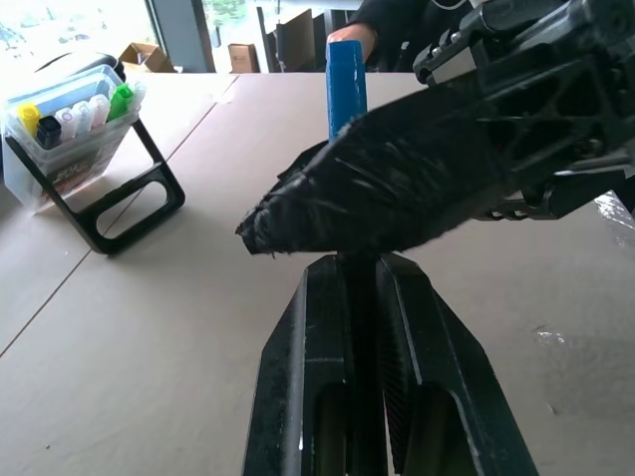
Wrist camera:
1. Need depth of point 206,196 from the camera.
About 0.323 m.
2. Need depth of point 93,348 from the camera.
About 0.221 m.
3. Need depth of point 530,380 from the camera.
About 0.188 m.
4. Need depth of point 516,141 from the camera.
About 0.078 m.
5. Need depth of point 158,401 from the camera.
About 0.193 m.
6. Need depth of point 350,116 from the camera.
About 0.090 m.
